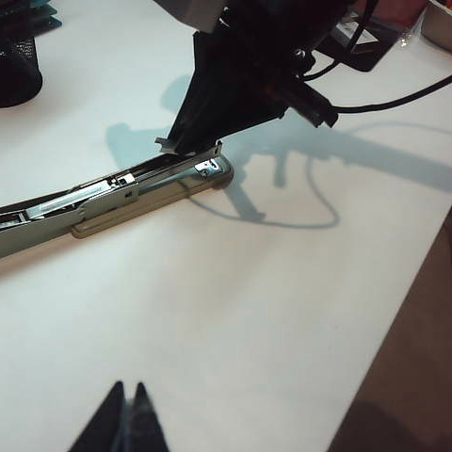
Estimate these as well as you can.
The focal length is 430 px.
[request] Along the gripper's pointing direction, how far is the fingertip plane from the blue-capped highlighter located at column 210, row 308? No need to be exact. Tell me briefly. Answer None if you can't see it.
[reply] None
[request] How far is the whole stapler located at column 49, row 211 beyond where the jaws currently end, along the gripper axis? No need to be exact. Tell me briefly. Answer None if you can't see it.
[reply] Close to 21 centimeters.
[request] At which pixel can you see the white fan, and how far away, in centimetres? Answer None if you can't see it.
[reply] None
